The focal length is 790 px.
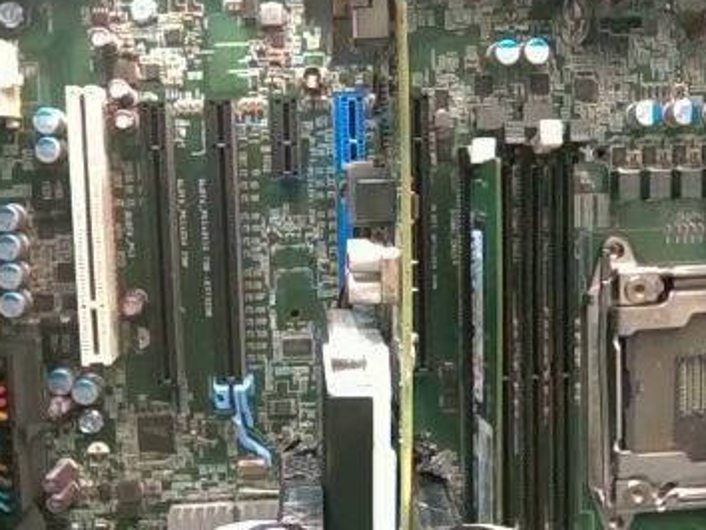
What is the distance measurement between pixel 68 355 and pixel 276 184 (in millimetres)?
87

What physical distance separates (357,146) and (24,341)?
0.399ft

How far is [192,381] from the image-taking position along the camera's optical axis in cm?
25.8

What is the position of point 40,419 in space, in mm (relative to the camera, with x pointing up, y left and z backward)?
(-49, 99, -247)

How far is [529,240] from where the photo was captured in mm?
260

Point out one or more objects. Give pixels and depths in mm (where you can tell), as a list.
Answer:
- thin green-edged gpu (361, 387)
- green motherboard (186, 48): 246 mm

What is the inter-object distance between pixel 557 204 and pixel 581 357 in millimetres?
52

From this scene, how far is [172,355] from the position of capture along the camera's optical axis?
0.835 ft

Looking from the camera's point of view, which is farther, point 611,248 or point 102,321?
point 611,248

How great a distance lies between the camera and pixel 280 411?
26.2cm

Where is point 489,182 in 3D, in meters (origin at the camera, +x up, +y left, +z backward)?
(0.025, -0.040, -0.234)

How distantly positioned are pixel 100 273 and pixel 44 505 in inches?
3.04

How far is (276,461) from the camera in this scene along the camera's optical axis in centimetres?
26.4

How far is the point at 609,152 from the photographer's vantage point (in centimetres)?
26.1

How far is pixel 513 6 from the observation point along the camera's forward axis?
25.3cm

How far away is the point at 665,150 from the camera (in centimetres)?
26.2
